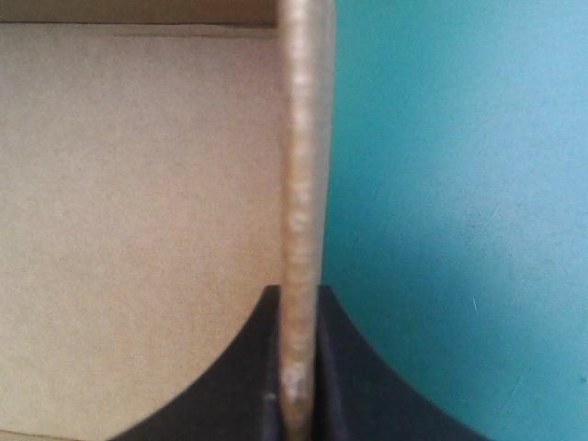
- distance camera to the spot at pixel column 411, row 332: 34.1 cm
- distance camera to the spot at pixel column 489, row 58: 36.7 cm
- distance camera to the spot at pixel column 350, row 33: 43.1 cm
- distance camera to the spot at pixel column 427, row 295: 34.2 cm
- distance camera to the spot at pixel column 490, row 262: 32.9 cm
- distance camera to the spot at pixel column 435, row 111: 37.5 cm
